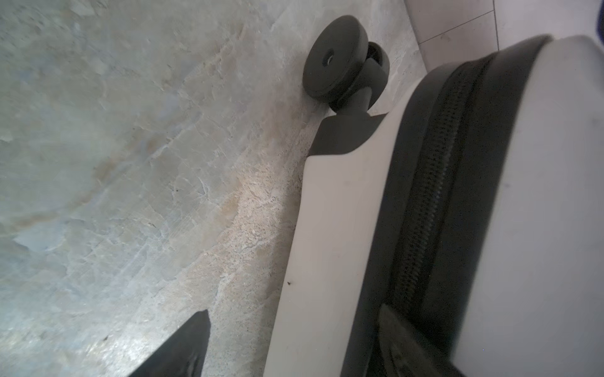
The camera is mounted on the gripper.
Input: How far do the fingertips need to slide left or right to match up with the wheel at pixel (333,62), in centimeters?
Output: It's 3.4 cm right.
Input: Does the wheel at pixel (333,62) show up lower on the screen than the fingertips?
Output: No.
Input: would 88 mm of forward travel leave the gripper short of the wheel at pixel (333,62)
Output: yes
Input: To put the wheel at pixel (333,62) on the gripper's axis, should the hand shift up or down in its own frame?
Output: Move the gripper up.
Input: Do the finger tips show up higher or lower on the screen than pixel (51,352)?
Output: In the 2D image, the finger tips appear higher than pixel (51,352).
